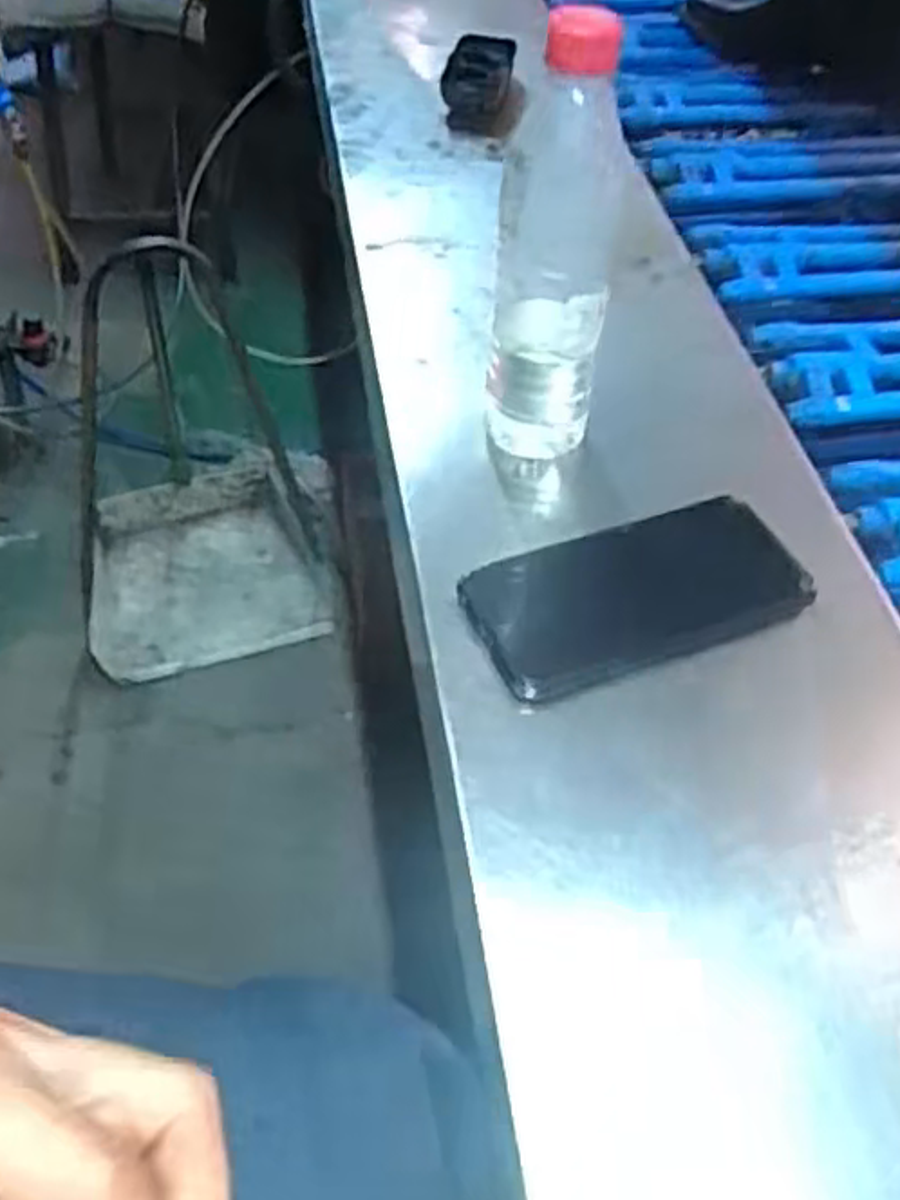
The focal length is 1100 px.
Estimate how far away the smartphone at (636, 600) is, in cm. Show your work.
Edge pixels: (483, 648), (784, 546)
True size across the line of sight ~ 15.8 cm
Size in the image = sqrt((784 - 483)**2 + (648 - 546)**2) = 318 px
Distance from the camera = focal length * true size / size in the image = 1100 * 15.8 / 318 = 54.7 cm
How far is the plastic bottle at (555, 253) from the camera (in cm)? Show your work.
Edge pixels: (587, 3), (537, 503)
True size across the line of sight ~ 26.0 cm
Size in the image = sqrt((587 - 537)**2 + (503 - 3)**2) = 502 px
Distance from the camera = focal length * true size / size in the image = 1100 * 26.0 / 502 = 57.0 cm
